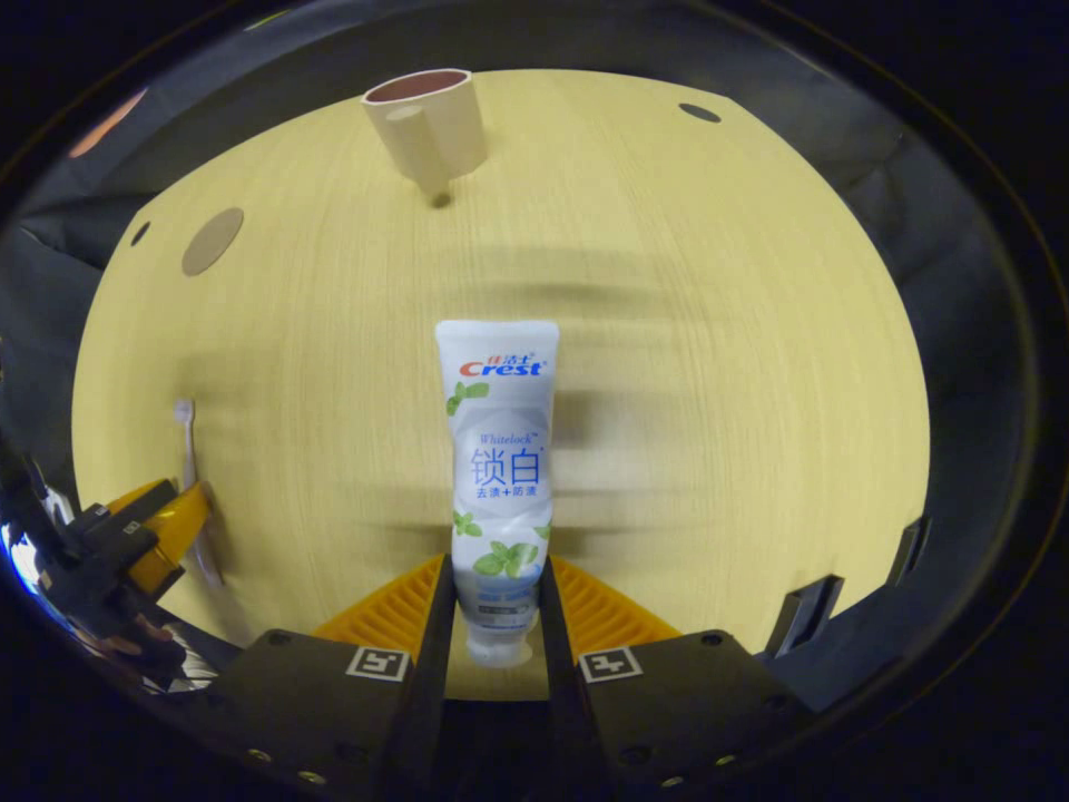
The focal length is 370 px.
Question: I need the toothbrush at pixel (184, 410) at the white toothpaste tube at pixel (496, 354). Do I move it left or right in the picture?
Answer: right

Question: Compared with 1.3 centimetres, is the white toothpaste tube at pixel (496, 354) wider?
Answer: yes

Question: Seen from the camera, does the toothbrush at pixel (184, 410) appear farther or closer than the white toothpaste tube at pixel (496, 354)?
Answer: farther

